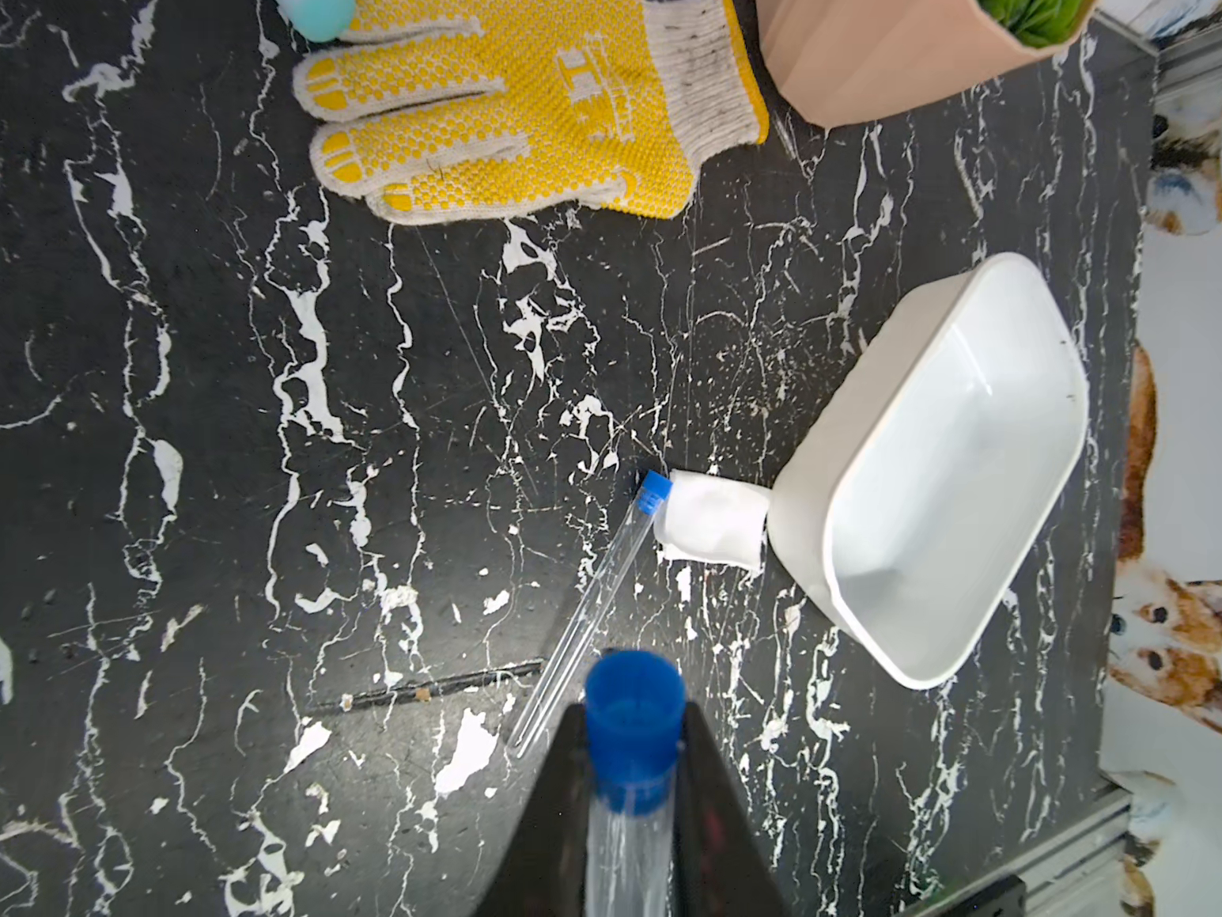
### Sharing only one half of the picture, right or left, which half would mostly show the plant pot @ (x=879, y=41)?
Right

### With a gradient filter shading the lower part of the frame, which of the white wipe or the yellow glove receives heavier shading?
The white wipe

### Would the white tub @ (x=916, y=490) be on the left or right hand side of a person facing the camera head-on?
Left

